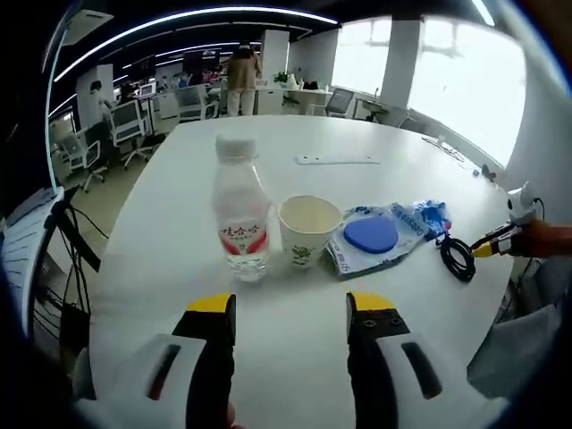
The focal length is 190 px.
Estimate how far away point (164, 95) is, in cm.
332.7
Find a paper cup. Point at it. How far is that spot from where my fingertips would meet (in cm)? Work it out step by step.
Where the fingertips would meet: pixel (288, 285), depth ≈ 12.4 cm
Paper cup: pixel (308, 219), depth ≈ 24.2 cm
Forward = object depth − fingertip depth = 24.2 − 12.4 = 11.8 cm
Right of the fingertips ≈ 2.4 cm
Down from the fingertips ≈ -4.2 cm
Straight-line distance = √(forward² + right² + down²) = √(11.8² + 2.4² + (-4.2)²) = 12.8 cm
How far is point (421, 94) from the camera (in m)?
1.864
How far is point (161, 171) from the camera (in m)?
0.413
